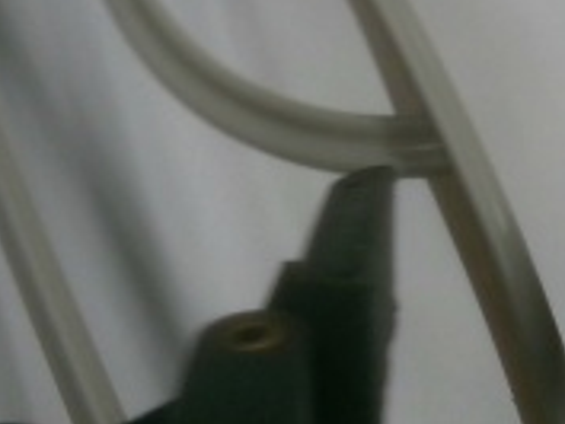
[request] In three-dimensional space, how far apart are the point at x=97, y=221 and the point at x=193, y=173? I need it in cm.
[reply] Estimated: 2.9 cm.
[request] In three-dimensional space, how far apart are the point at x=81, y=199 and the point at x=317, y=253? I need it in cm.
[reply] Estimated: 13.7 cm.
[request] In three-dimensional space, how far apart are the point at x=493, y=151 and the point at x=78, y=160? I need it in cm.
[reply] Estimated: 13.0 cm.
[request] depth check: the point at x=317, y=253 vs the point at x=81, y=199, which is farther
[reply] I'd go with the point at x=81, y=199.
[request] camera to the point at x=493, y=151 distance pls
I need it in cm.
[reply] It's 23.2 cm away.
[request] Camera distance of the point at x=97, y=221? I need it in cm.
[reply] 20.2 cm, roughly.
